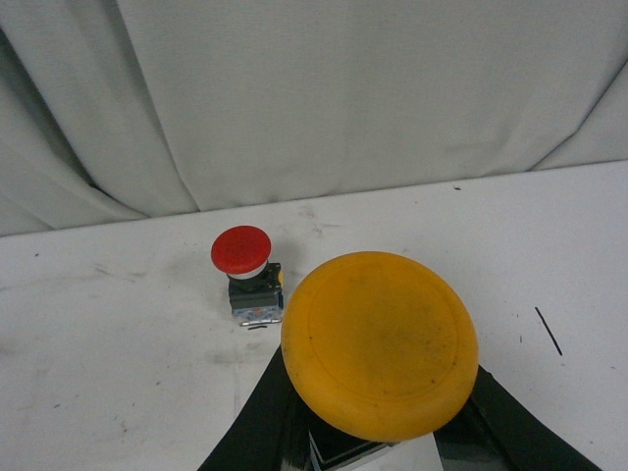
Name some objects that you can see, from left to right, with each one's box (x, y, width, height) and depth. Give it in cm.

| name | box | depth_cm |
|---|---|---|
| grey curtain | [0, 0, 628, 235] | 26.2 |
| red push button | [211, 226, 60, 50] | 24.4 |

